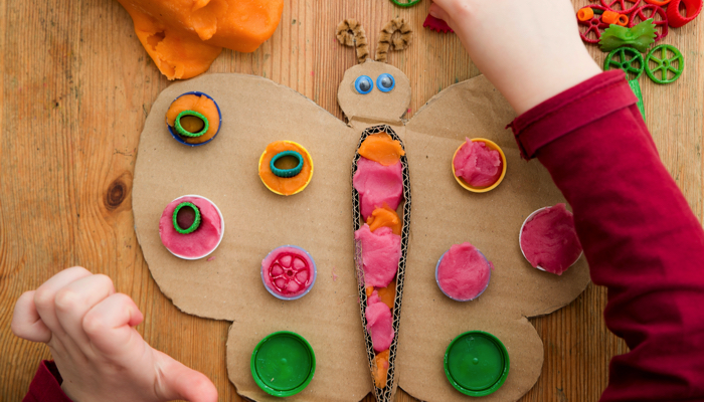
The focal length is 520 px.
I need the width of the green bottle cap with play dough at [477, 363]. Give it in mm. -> ~40 mm
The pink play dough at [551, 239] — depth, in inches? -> ~12.9 in
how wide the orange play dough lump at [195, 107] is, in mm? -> ~31 mm
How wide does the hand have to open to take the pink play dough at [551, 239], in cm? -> ~3.6 cm
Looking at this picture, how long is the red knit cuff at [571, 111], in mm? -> ~63 mm
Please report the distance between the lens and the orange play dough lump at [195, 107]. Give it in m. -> ~0.334 m
